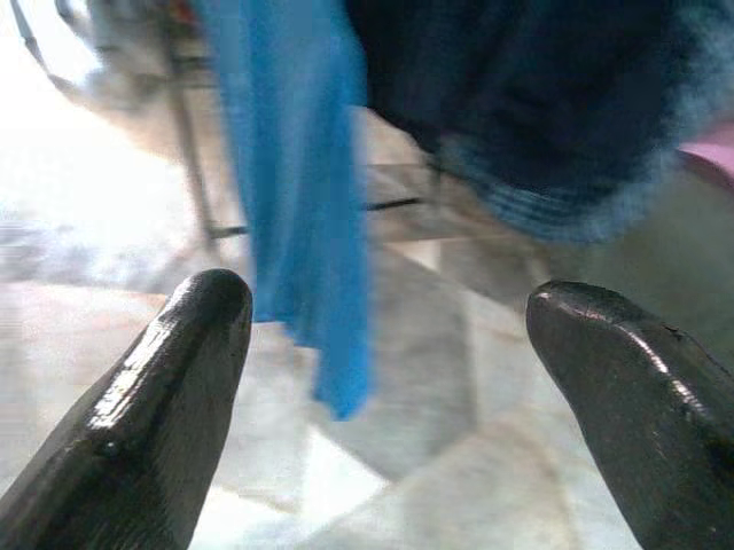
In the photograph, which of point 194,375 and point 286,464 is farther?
point 286,464

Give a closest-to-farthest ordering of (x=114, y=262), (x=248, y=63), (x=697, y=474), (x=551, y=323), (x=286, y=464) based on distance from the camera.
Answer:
(x=697, y=474) < (x=551, y=323) < (x=248, y=63) < (x=286, y=464) < (x=114, y=262)

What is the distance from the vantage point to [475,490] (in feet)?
2.591

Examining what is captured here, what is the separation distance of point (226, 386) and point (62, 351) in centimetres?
93.6

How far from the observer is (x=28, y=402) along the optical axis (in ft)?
2.577

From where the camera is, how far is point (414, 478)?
788 mm

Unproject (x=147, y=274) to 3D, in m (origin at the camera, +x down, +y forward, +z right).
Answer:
(0.000, 0.970, -0.471)

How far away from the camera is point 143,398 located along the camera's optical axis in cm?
6.0

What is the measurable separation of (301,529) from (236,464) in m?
0.145

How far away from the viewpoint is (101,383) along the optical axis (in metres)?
0.064

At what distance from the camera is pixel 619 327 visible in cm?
7.4

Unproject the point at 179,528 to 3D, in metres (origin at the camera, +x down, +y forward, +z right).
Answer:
(0.039, 0.070, -0.029)

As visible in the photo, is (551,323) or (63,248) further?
(63,248)

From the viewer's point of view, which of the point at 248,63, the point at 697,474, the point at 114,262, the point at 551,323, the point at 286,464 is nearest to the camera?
the point at 697,474

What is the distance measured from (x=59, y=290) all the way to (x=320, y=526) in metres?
0.682

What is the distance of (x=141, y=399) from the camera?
60 mm

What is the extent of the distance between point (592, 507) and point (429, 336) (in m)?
0.413

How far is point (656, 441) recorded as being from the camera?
0.214 ft

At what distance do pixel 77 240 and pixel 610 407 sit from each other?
1.162 m

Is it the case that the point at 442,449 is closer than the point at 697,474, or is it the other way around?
the point at 697,474

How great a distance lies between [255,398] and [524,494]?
49.8 cm

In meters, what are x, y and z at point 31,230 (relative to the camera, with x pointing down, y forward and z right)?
(-0.095, 1.012, -0.746)

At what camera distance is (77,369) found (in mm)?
826
